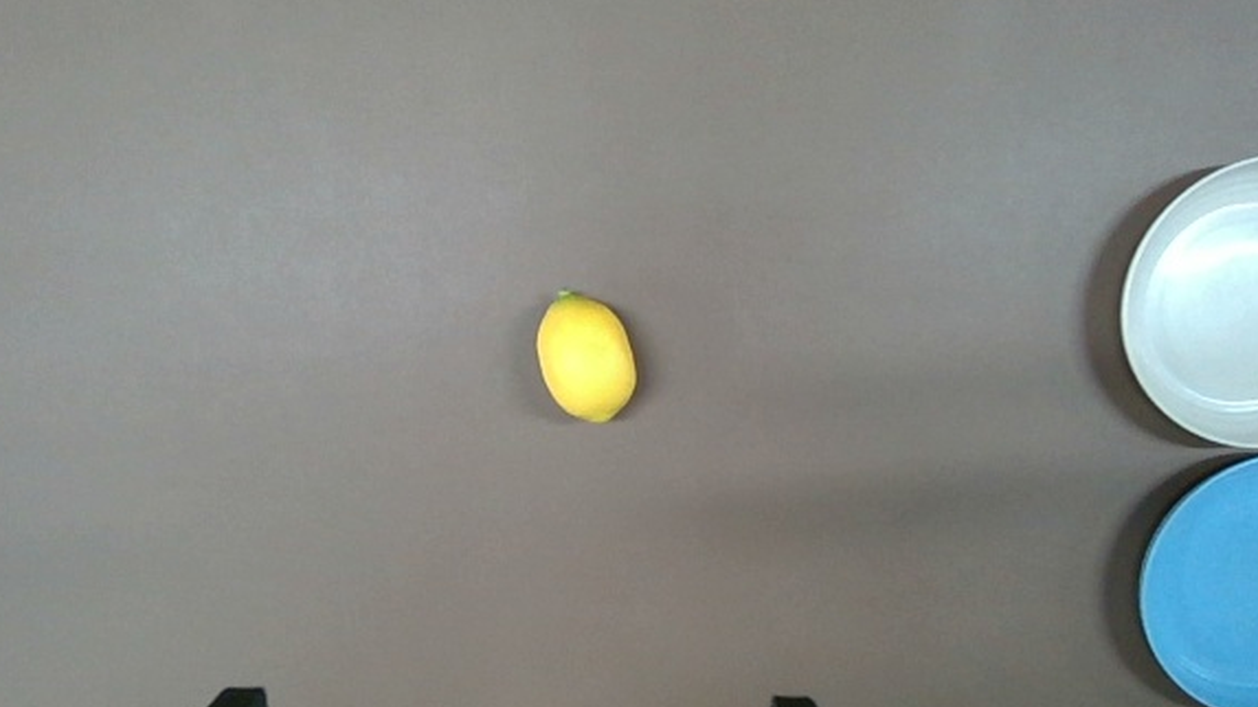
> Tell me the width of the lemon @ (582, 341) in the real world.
0.060 m
